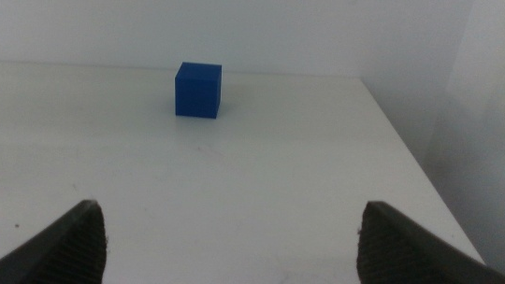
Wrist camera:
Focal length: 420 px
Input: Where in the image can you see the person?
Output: I can't see the person here.
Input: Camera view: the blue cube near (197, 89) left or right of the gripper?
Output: Left.
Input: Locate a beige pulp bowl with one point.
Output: I don't see the beige pulp bowl anywhere in the frame.
